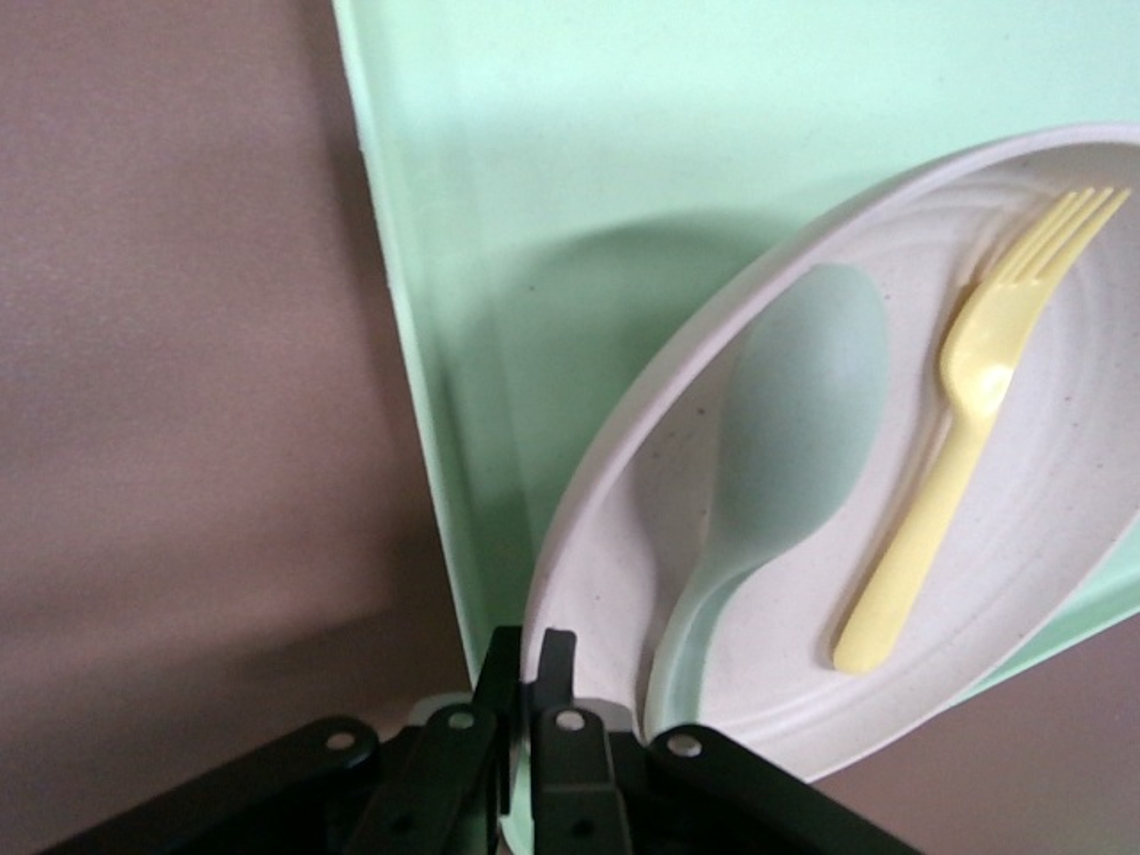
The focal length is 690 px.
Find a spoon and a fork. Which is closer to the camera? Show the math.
Spoon: at (806, 396), depth ≈ 13.0 cm
Fork: at (987, 337), depth ≈ 15.9 cm
Compare the depths: 13.0 < 15.9
Answer: spoon
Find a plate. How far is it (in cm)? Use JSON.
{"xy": [1051, 499], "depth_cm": 19.6}
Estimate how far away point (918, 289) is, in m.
0.148
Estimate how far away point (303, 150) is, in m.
0.139
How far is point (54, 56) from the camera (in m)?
0.120
